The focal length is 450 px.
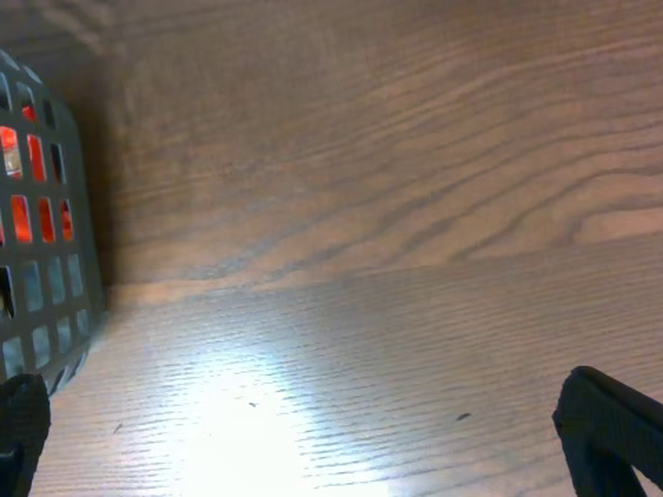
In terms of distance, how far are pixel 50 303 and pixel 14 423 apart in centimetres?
19.2

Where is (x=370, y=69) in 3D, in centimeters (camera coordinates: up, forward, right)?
(12.1, 30.5, 2.6)

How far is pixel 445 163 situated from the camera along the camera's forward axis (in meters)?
0.308

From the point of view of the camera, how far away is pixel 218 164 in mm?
313

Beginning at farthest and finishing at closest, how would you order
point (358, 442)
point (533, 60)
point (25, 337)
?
point (358, 442)
point (533, 60)
point (25, 337)

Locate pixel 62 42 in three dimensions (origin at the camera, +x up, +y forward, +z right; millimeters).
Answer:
(152, 311, -198)

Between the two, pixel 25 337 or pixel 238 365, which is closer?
pixel 25 337

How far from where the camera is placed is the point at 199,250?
319mm

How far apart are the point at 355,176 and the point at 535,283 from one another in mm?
140

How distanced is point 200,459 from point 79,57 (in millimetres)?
312

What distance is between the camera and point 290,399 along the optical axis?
32.4 cm

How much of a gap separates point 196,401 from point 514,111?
0.301m

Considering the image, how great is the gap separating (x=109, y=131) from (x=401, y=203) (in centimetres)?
21.7

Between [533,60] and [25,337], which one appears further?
[533,60]

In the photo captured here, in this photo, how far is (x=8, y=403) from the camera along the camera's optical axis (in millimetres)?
75

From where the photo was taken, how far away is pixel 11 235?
21.2cm

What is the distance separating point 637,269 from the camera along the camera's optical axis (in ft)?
1.010

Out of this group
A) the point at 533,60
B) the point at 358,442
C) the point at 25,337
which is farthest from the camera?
the point at 358,442

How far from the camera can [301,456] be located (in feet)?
1.072

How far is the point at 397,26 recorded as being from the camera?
0.991 ft

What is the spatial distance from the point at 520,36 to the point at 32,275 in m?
0.329

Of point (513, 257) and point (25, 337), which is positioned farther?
point (513, 257)

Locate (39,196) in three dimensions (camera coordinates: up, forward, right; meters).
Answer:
(0.030, 0.242, -0.168)
